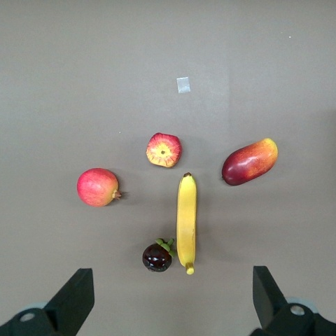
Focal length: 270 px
1. How much more forward travel do the fingers need to be level with the mango seen at 249,162 (inches)? Answer in a sentence.
Along the tool axis, the mango seen at 249,162 sits beyond the tool tip by 13.7 inches.
2. In the wrist cam view, is the mango seen at 249,162 up or down from where the gripper points, and by how much (inches)? Answer in a sentence.
In the end effector frame, the vertical misalignment between the approach axis and the mango seen at 249,162 is 1.9 inches up.
3. Can you confirm the jaws are lined up with the banana seen at 187,220 to within 1 inch?
no
4. 7.7 inches forward along the gripper axis — would that still leave it short of the banana seen at 187,220?
yes
